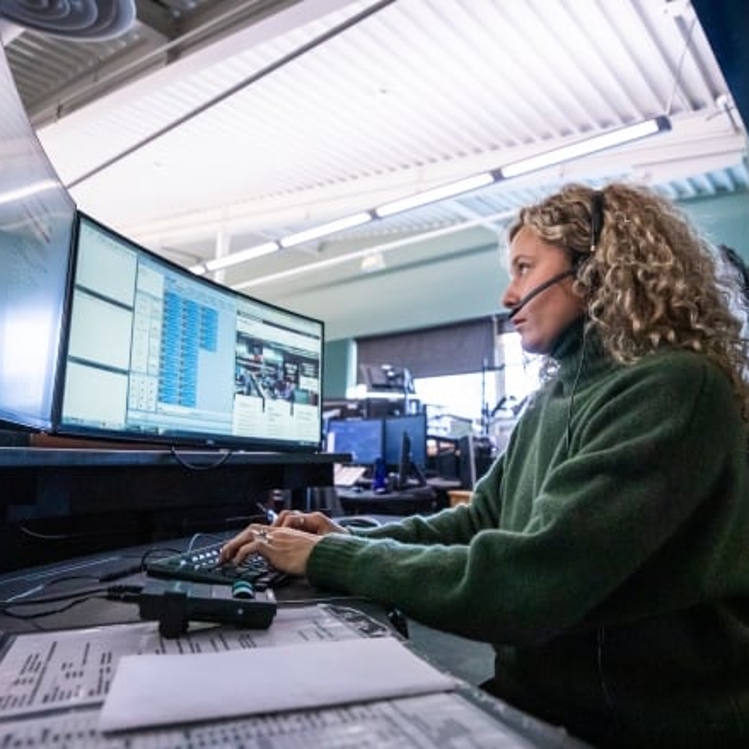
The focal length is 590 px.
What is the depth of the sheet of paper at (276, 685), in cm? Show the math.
Opposite edges: (98, 715), (450, 676)
Real size ≈ 25.4 cm
Size in the image = √((450 - 98)² + (715 - 676)²) = 354 px
Depth = focal length × real size / size in the image = 590 × 25.4 / 354 = 42.3 cm
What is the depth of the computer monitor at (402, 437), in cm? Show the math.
Opposite edges: (416, 413), (417, 469)
Real size ≈ 32.2 cm
Size in the image = √((417 - 416)² + (469 - 413)²) = 56 px
Depth = focal length × real size / size in the image = 590 × 32.2 / 56 = 339.2 cm
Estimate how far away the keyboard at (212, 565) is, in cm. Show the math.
Opposite edges: (143, 565), (285, 576)
Real size ≈ 18.8 cm
Size in the image = √((285 - 143)² + (576 - 565)²) = 142 px
Depth = focal length × real size / size in the image = 590 × 18.8 / 142 = 78.1 cm
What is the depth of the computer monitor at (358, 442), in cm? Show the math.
Opposite edges: (326, 442), (383, 442)
Real size ≈ 35.1 cm
Size in the image = 383 - 326 = 57 px
Depth = focal length × real size / size in the image = 590 × 35.1 / 57 = 363.3 cm
